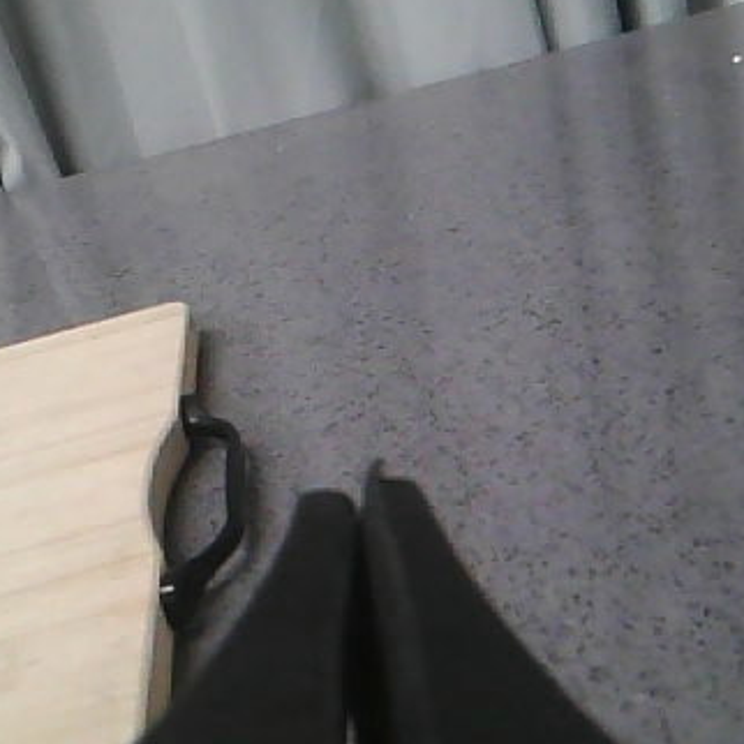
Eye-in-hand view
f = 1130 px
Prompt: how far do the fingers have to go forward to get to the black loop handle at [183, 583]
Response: about 0.161 meters

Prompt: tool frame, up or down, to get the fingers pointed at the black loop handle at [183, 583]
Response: down

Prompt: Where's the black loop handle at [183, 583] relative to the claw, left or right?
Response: left

